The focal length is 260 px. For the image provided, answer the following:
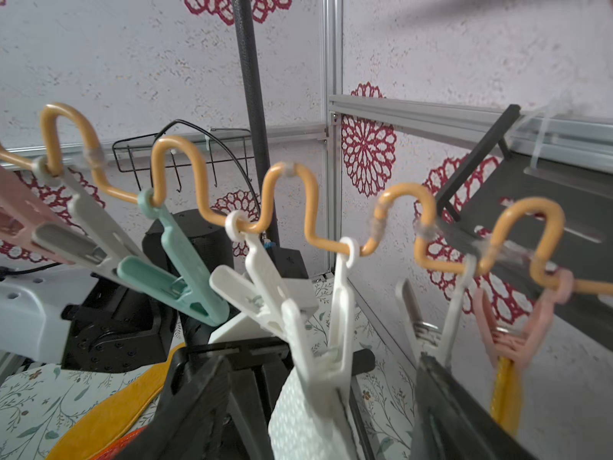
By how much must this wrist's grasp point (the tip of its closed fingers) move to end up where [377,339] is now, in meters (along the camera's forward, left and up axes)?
(0.446, -0.145, -0.168)

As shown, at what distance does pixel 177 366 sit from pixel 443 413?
0.177m

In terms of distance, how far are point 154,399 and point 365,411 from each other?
1.212 ft

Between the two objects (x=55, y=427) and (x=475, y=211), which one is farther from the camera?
(x=55, y=427)

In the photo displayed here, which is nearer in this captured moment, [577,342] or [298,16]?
[577,342]

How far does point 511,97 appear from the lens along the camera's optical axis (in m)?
0.247

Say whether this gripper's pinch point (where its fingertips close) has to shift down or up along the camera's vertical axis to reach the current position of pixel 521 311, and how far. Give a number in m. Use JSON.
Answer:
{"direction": "down", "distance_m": 0.040}

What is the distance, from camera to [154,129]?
516 mm

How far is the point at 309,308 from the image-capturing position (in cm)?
17.0

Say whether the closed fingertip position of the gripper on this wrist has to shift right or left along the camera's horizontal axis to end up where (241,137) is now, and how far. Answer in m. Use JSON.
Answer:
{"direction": "left", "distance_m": 0.142}

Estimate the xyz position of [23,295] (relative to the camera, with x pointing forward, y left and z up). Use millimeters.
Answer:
(221, 225, -49)

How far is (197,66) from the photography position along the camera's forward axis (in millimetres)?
496

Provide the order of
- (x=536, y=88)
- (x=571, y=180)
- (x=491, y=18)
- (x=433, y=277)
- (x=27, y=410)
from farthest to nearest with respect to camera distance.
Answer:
(x=27, y=410), (x=433, y=277), (x=491, y=18), (x=536, y=88), (x=571, y=180)

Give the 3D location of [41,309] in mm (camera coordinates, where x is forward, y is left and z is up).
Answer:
(216, 208, -58)

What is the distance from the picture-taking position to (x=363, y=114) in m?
0.461

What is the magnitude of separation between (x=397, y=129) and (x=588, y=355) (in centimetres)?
35.0

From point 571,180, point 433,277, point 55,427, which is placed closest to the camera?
point 571,180

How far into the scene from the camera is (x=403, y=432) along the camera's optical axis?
397mm

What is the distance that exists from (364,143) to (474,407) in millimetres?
515

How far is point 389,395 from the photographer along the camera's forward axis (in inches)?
17.56

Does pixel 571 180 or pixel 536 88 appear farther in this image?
pixel 536 88

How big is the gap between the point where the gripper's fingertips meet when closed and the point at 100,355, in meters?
0.226

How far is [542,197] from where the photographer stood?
19.7 cm

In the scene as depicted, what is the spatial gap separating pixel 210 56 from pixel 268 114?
143mm

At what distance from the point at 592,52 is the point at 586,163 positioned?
0.283 ft

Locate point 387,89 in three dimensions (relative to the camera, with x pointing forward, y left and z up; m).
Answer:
(0.423, -0.139, 0.223)

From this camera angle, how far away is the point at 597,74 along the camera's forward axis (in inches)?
7.32
